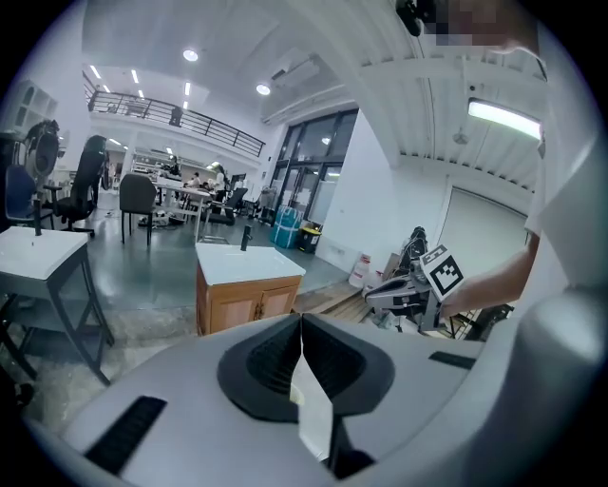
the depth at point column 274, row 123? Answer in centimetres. 526.4 cm
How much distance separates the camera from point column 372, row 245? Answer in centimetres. 264.4 cm
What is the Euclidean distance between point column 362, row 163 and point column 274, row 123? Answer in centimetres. 505.9 cm
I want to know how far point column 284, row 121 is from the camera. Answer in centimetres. 492.6 cm
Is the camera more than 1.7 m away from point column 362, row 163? yes
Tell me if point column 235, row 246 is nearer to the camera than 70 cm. no
